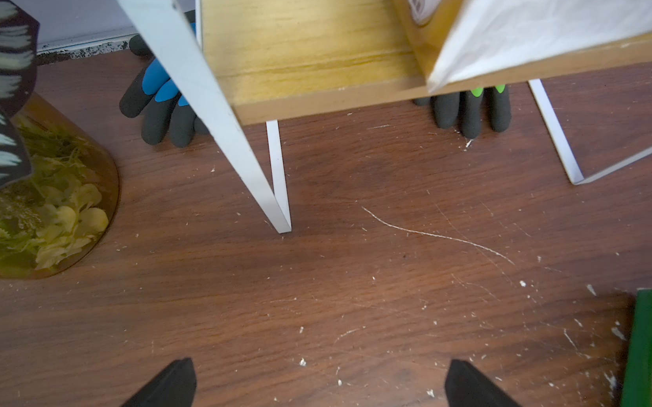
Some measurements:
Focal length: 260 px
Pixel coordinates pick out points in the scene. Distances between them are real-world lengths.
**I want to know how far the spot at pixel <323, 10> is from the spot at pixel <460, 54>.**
2.2 in.

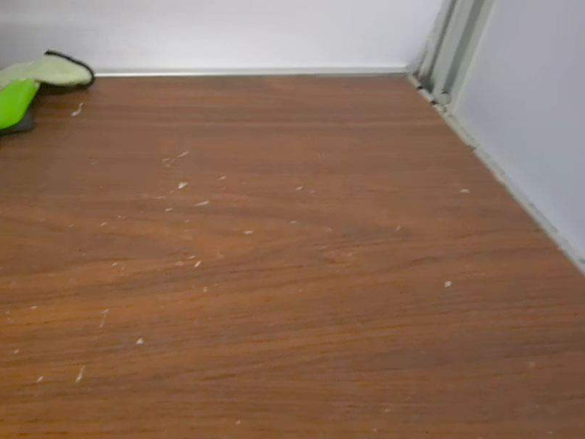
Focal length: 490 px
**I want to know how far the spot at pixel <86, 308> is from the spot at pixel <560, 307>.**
9.7 in.

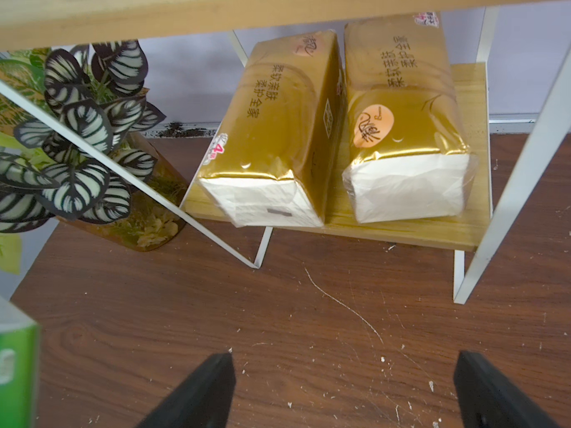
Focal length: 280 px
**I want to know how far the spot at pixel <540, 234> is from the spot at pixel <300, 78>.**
14.0 in.

